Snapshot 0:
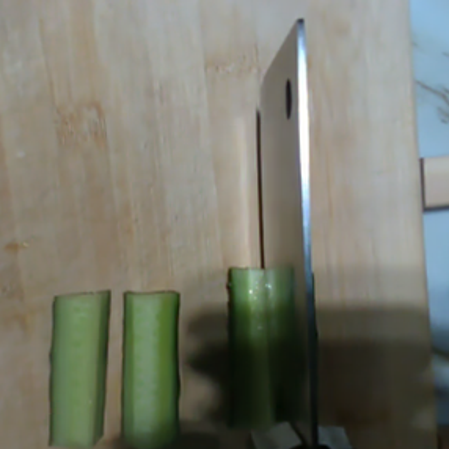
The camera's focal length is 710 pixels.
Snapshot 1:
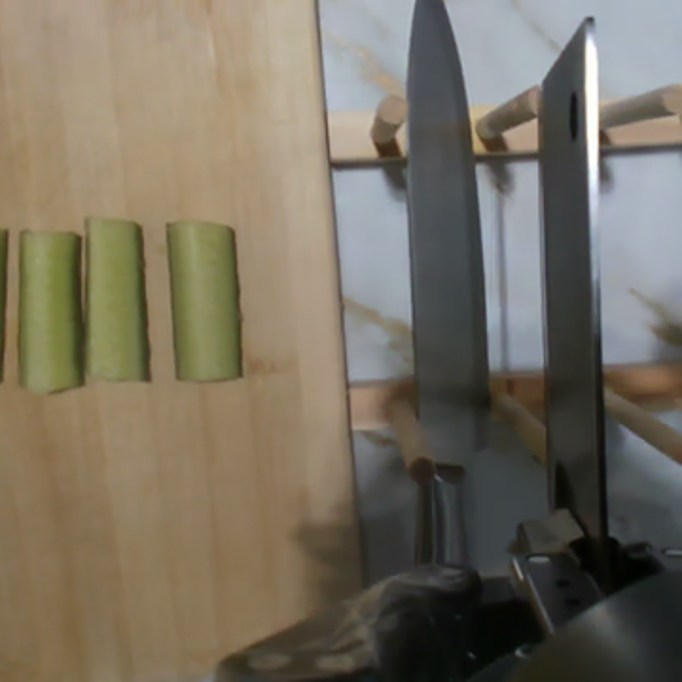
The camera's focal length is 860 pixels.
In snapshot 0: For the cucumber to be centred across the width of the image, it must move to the right.
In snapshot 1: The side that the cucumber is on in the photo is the left.
